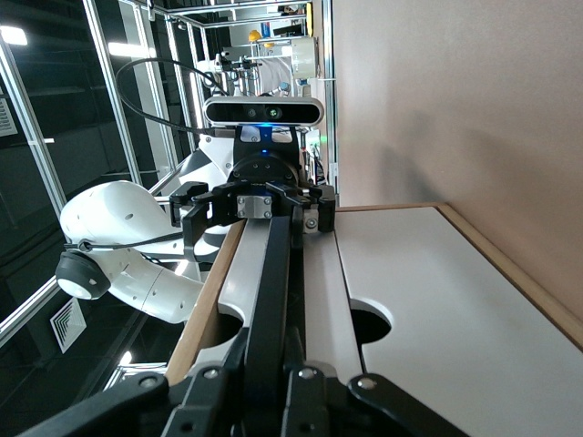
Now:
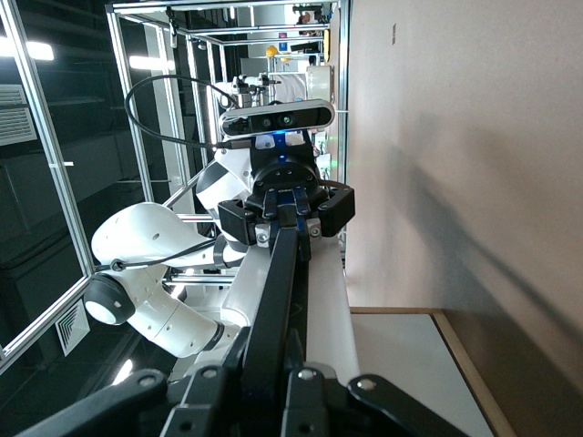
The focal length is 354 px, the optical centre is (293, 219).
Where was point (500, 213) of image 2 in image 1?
[501, 44]
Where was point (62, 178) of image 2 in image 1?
[45, 160]
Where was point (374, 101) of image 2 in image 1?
[360, 39]
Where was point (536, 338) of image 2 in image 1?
[549, 149]
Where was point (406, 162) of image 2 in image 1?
[396, 75]
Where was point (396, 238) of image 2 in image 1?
[390, 163]
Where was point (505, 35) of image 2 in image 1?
out of view
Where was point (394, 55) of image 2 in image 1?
out of view
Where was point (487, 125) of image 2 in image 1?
out of view
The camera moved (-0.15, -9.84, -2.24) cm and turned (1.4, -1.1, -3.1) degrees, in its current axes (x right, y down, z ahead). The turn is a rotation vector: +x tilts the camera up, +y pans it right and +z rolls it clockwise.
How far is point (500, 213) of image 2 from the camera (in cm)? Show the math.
In image 1: (501, 44)
Lens distortion: small
With the camera's turn undone = (501, 44) rotated by (-1.4, 1.1, 3.1) degrees = (517, 64)
Shift in y = 64 - 213 = -149 px
Pixels from centre = 64 - 219 = -155 px
Depth = (focal length * move down - pixels from centre * move ahead) / shift = (354 * (-9.84) - (-155) * (-2.24)) / (-149) = (-3483.36 - 347.2) / (-149) = -3830.56 / (-149) = 25.7 cm
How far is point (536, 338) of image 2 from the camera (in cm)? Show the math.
In image 1: (549, 149)
Lens distortion: small
With the camera's turn undone = (549, 149) rotated by (-1.4, 1.1, 3.1) degrees = (562, 171)
Shift in y = 171 - 338 = -167 px
Pixels from centre = 171 - 219 = -48 px
Depth = (focal length * move down - pixels from centre * move ahead) / shift = (354 * (-9.84) - (-48) * (-2.24)) / (-167) = (-3483.36 - 107.52) / (-167) = -3590.88 / (-167) = 21.5 cm
